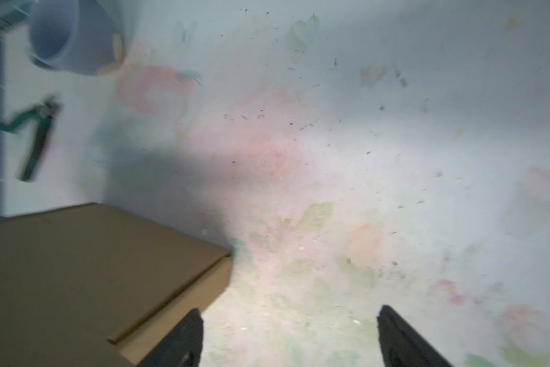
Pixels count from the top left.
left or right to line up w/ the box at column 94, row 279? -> left
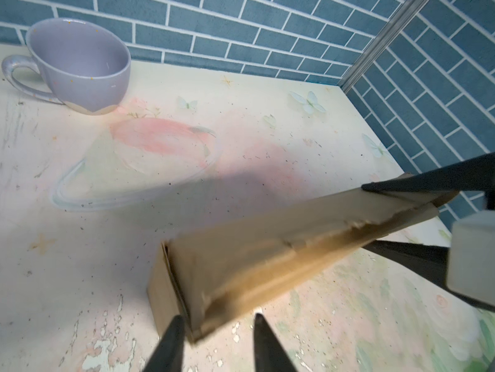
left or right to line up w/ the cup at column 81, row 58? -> left
